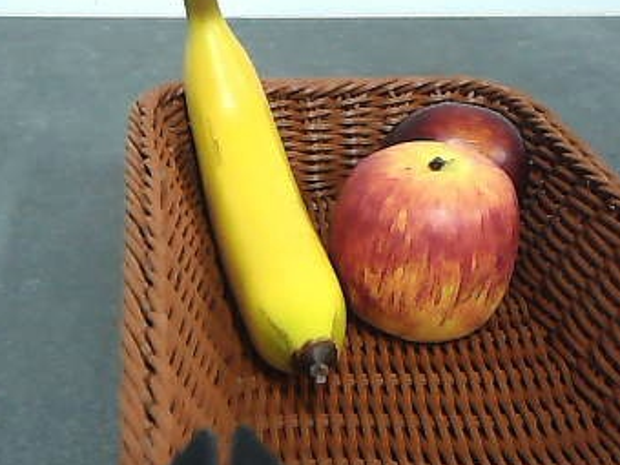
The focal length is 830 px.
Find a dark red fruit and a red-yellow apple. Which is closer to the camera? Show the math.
Dark red fruit: pixel (467, 132), depth ≈ 35.2 cm
Red-yellow apple: pixel (425, 241), depth ≈ 29.0 cm
Comparison: 29.0 < 35.2
Closer: red-yellow apple
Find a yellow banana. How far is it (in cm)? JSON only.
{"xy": [258, 190], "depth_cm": 33.2}
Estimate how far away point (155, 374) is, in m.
0.226
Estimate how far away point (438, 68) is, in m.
0.636
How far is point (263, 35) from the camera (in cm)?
69.8
